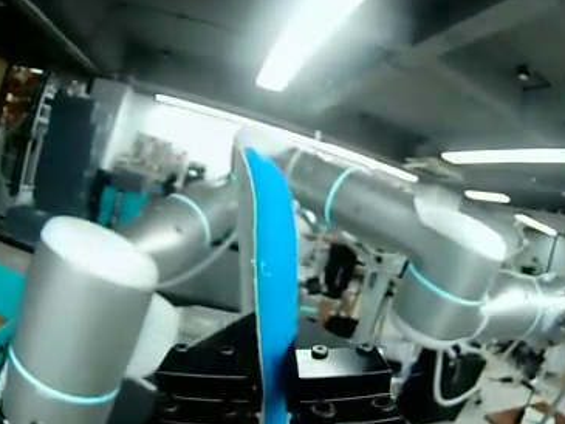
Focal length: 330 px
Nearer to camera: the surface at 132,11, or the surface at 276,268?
The surface at 276,268
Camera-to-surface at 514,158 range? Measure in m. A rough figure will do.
3.3m
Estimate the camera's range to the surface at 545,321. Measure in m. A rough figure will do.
0.4m
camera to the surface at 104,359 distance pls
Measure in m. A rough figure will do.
0.2m
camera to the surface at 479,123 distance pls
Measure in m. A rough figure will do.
4.2m
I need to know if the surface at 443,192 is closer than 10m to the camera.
Yes
